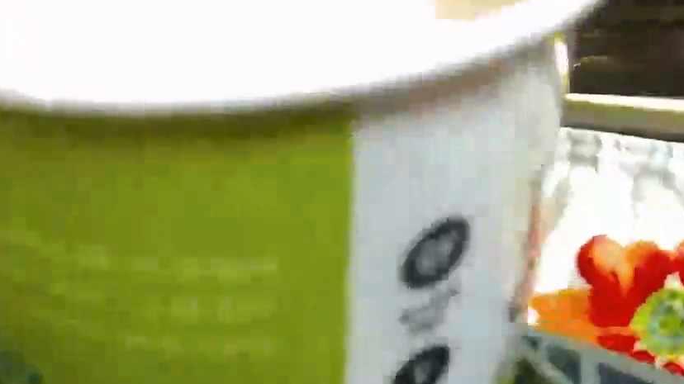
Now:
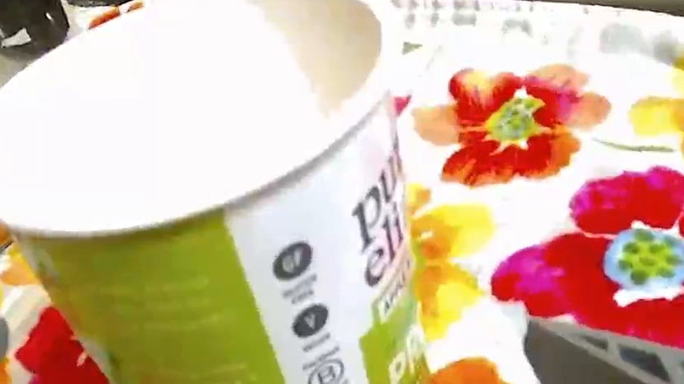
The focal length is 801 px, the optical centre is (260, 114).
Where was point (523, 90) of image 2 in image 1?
[675, 276]
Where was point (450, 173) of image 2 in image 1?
out of view
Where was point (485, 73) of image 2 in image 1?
[621, 244]
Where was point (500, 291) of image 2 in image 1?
out of view
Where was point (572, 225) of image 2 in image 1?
out of view
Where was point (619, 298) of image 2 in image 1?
out of view
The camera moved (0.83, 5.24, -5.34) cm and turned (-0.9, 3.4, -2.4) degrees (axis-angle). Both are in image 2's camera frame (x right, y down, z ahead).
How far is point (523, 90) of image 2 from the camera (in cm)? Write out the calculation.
Same point in image 1: (675, 276)
Lens distortion: too large to triangulate
Depth by eye ≈ 26.8 cm
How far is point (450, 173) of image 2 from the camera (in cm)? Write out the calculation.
Same point in image 1: out of view, so can't triangulate
Depth by eye ≈ 24.8 cm
